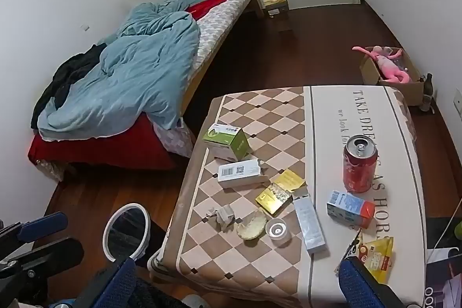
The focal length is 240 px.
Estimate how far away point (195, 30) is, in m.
1.129
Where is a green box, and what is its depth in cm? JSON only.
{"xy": [226, 141], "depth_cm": 55.3}
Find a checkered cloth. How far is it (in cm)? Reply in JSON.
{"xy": [224, 262], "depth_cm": 48.1}
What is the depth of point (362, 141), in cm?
38.5
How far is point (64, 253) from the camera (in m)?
0.117
